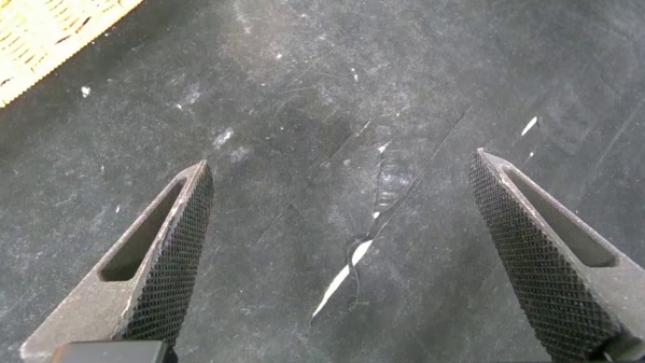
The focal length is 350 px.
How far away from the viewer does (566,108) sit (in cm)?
28.9

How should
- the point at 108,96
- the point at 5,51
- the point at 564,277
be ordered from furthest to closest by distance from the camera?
the point at 108,96 > the point at 5,51 > the point at 564,277

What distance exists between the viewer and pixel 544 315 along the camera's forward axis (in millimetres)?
87

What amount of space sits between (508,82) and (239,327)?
0.270 metres

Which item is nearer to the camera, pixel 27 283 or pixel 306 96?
pixel 27 283

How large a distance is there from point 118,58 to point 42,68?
0.042 meters

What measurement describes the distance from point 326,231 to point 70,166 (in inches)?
6.26

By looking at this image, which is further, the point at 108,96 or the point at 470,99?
the point at 470,99

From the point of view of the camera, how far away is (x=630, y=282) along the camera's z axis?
7.4 cm

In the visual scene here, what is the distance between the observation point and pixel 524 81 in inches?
11.25

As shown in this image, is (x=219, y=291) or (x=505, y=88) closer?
(x=219, y=291)

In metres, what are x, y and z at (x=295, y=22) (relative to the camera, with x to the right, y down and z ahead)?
(-0.020, -0.117, 0.253)

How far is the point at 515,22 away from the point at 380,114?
0.158 m

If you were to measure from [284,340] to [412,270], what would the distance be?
0.093 metres

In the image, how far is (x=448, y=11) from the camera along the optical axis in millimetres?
285

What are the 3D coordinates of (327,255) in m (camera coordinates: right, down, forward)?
(0.003, 0.047, 0.221)

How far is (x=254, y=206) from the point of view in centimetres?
21.8

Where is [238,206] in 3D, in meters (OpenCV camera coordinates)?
(-0.052, 0.015, 0.216)

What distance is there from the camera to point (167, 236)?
8.0cm

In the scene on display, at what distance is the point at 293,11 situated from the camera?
255 millimetres

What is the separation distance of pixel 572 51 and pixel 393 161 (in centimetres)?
20.2

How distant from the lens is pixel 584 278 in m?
0.075

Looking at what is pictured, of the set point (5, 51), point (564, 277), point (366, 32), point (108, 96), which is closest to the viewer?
point (564, 277)
